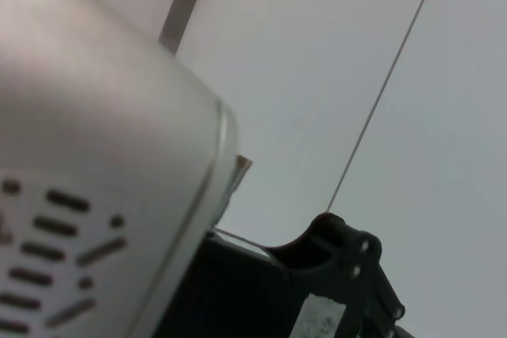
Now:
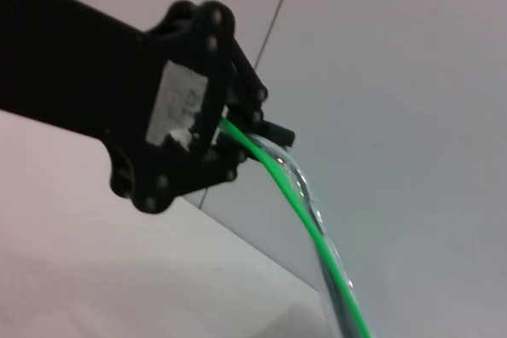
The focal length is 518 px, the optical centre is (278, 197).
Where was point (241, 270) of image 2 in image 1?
out of view
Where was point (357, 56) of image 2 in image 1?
[448, 192]
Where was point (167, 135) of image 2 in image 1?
out of view
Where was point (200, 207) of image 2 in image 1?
hidden
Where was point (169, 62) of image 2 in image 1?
[310, 295]
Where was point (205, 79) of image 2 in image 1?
[343, 306]
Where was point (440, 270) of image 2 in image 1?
out of view
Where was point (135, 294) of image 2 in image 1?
out of view
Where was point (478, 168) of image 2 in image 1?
out of view
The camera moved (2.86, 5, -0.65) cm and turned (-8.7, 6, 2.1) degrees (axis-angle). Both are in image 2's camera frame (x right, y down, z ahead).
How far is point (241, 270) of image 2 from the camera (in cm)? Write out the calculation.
In image 1: out of view, so can't triangulate
Depth ~ 48.3 cm
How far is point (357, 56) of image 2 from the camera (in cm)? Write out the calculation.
In image 1: (448, 192)
Lens distortion: small
With the camera's turn undone = (448, 192) rotated by (8.7, -6, -2.1) degrees = (390, 109)
Parallax in y = 109 - 56 = 53 px
Pixels from centre = 109 - 197 = -88 px
Depth = (focal length * move down - pixels from centre * move ahead) / parallax = (518 * 5 - (-88) * (-0.65)) / 53 = (2590 - 57.2) / 53 = 2532.8 / 53 = 47.8 cm
